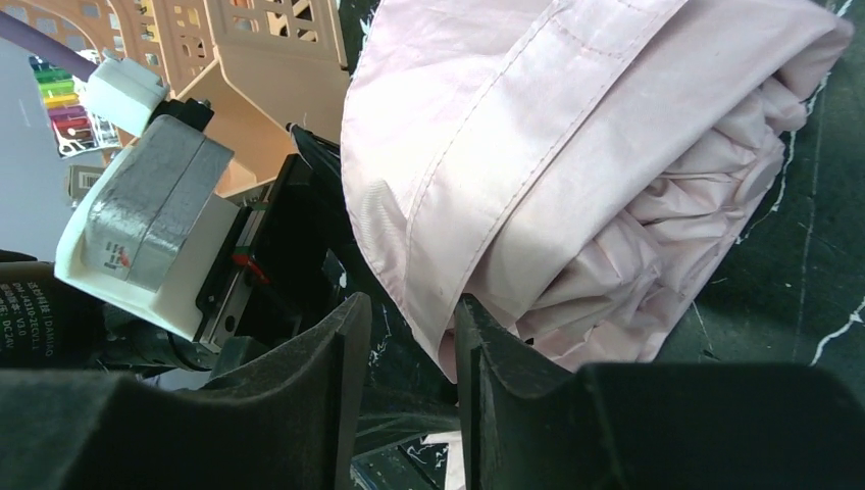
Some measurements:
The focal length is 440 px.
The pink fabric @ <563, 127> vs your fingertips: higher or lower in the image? Higher.
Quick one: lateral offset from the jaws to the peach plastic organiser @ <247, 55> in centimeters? Left by 9.7 centimetres.
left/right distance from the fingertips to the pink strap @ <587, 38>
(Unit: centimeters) Right by 4.6 centimetres.
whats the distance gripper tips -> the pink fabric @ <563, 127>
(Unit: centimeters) 7.4 centimetres.
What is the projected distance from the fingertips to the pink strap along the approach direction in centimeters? 2.7 centimetres.
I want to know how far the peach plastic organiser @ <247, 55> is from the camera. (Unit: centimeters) 25.4 centimetres.
